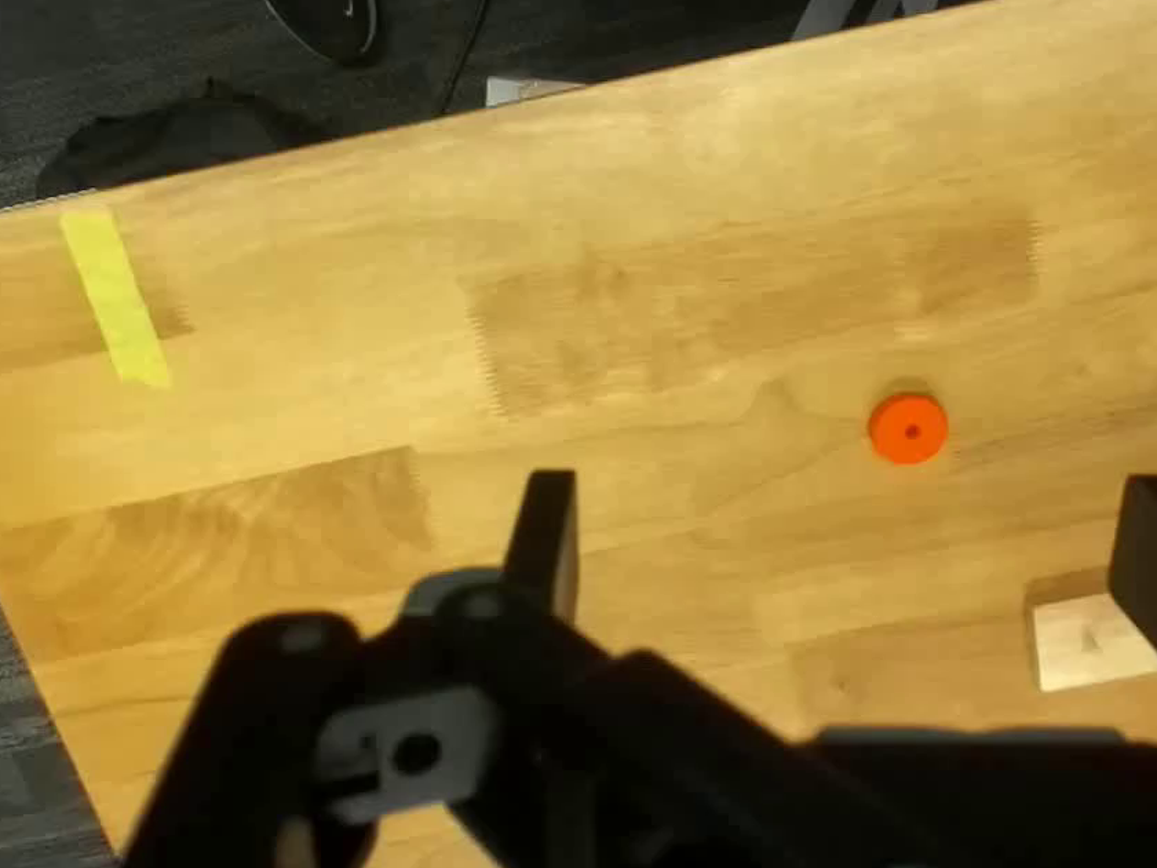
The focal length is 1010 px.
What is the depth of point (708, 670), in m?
0.551
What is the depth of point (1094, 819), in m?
0.086
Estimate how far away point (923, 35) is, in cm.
45.6
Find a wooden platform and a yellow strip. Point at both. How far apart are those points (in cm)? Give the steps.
Wooden platform: at (1126, 207), depth ≈ 48.0 cm
Yellow strip: at (91, 230), depth ≈ 47.2 cm
Offset in the image plane ≈ 48.7 cm
Depth offset = 48.0 - 47.2 = 0.8 cm
Distance = sqrt(offset in the image plane^2 + depth offset^2) = sqrt(48.7^2 + 0.8^2) = 48.7 cm
